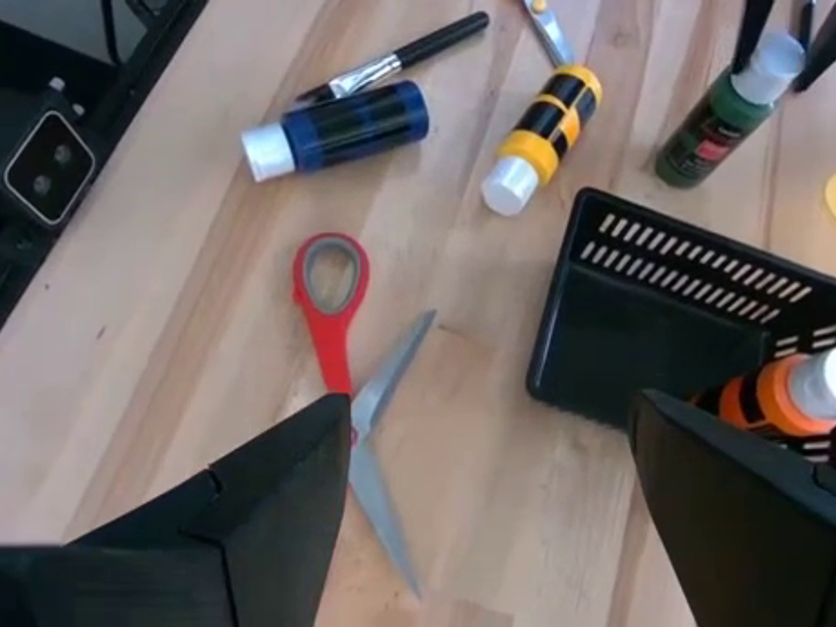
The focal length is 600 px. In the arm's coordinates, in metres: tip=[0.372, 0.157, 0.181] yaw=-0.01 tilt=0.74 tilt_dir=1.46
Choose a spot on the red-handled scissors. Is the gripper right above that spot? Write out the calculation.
Red-handled scissors: pixel (329, 317)
Spot straight below the gripper: (432, 505)
Offset right in the picture ≈ -0.054 m
Offset up in the picture ≈ 0.089 m
Picture right, in the arm's axes = (cos(yaw), sin(yaw)) = (cos(-0.01), sin(-0.01)) = (1.000, -0.010)
Picture up, in the arm's axes = (-sin(yaw), cos(yaw)) = (0.010, 1.000)
Move = offset right × picture right + offset up × picture up = -0.054 × (1.000, -0.010) + 0.089 × (0.010, 1.000) = (-0.053, 0.090) m
New position = tip + move = (0.372, 0.157) + (-0.053, 0.090) = (0.319, 0.247) m
Distance to move = √((-0.053)² + 0.090²) = 0.104 m
Lined up (within 0.02 m)? 0.104 ≥ 0.02, so no
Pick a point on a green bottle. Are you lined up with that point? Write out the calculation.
Green bottle: pixel (733, 109)
Spot straight below the gripper: (432, 505)
Offset right in the picture ≈ 0.146 m
Offset up in the picture ≈ 0.189 m
Picture right, in the arm's axes = (cos(yaw), sin(yaw)) = (cos(-0.01), sin(-0.01)) = (1.000, -0.010)
Picture up, in the arm's axes = (-sin(yaw), cos(yaw)) = (0.010, 1.000)
Move = offset right × picture right + offset up × picture up = 0.146 × (1.000, -0.010) + 0.189 × (0.010, 1.000) = (0.148, 0.188) m
New position = tip + move = (0.372, 0.157) + (0.148, 0.188) = (0.520, 0.345) m
Distance to move = √(0.148² + 0.188²) = 0.239 m
Lined up (within 0.02 m)? 0.239 ≥ 0.02, so no
